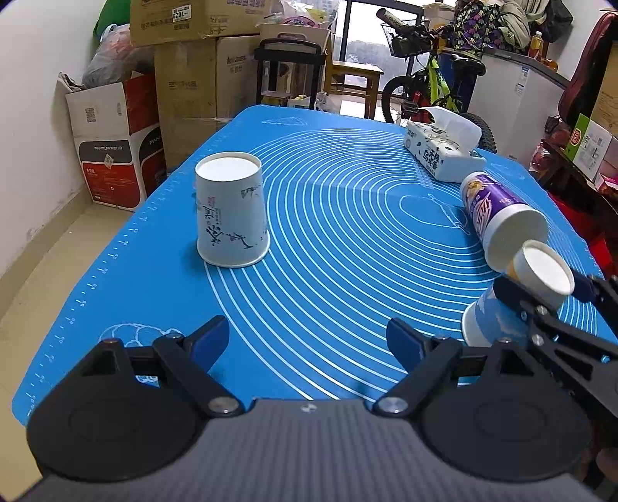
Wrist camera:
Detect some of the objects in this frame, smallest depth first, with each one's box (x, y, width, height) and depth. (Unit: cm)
- white paper cup: [462, 241, 112, 106], 14.5 cm
- white paper cup: [195, 152, 75, 116], 21.2 cm
- white paper cup: [460, 172, 88, 100], 22.4 cm
- tissue pack: [404, 122, 82, 61], 36.6 cm
- plastic bag: [265, 0, 73, 29], 61.6 cm
- plastic bag: [82, 24, 72, 64], 61.8 cm
- cardboard box: [155, 36, 105, 135], 66.8 cm
- cardboard box: [66, 74, 100, 136], 72.6 cm
- plastic bag: [527, 142, 30, 38], 96.4 cm
- green bicycle: [376, 8, 121, 145], 140.7 cm
- wooden chair: [324, 39, 60, 80], 156.2 cm
- plastic bag: [316, 92, 24, 22], 158.1 cm

